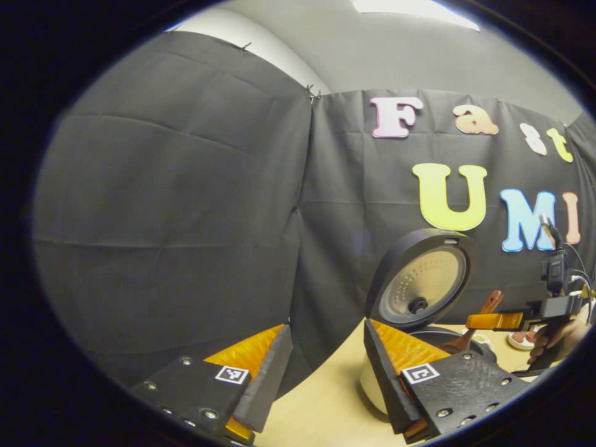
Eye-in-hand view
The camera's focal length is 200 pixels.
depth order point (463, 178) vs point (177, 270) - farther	point (463, 178)
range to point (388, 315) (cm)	32.7
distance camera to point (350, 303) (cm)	80.1
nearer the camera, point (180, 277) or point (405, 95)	point (180, 277)
